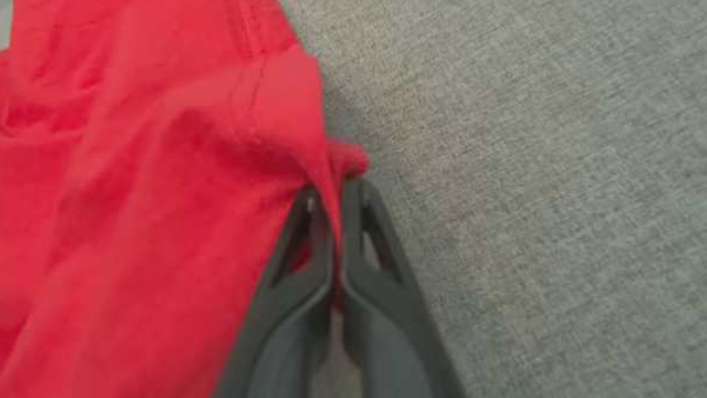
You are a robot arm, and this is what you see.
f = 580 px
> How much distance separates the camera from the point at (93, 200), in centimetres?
14.5 cm
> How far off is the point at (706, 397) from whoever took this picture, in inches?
4.6 in
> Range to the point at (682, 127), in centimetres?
14.3 cm
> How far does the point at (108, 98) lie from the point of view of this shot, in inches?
6.4 in
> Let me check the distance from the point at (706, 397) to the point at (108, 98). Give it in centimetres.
16.0 cm
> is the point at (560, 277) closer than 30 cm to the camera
yes
